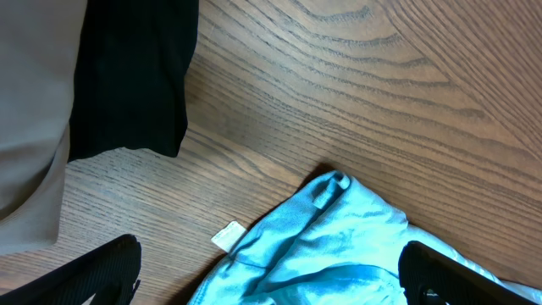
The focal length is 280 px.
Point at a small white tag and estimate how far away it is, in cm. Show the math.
Position in the image: (230, 234)
Edge pixels: (219, 246), (240, 225)
Apparent size = √((240 − 219)² + (246 − 225)²) = 30 px
Actual size ≈ 2.6 cm
Depth = focal length × actual size ÷ apparent size = 280 × 2.6 ÷ 30 = 24.3 cm
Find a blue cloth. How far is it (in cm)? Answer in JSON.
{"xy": [315, 257], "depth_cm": 21.6}
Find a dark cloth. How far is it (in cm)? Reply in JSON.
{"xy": [140, 32], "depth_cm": 10.2}
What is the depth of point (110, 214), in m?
0.196
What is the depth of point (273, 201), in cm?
22.1
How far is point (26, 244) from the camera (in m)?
0.094
